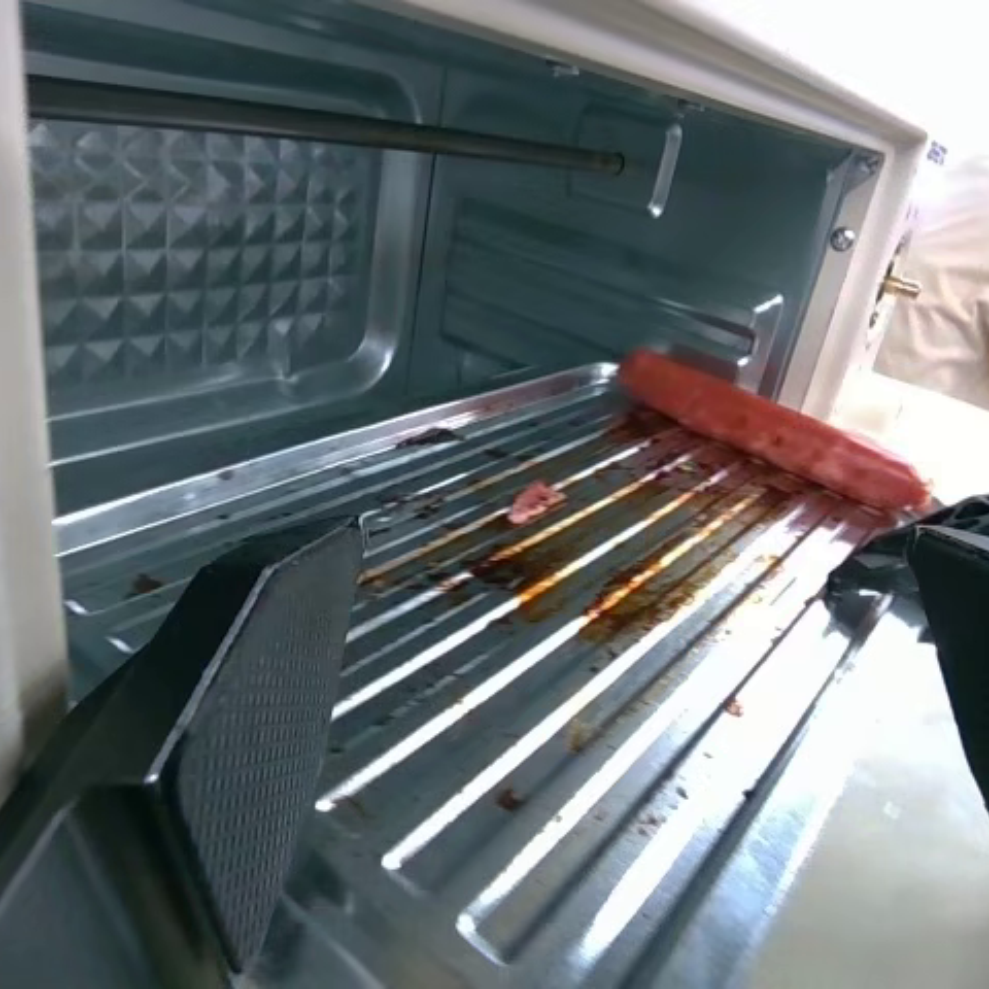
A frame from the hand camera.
Not the length, the width: how wide is the red sausage at (709, 406)? 2.2 cm
So how long's the red sausage at (709, 406)? 14.0 cm
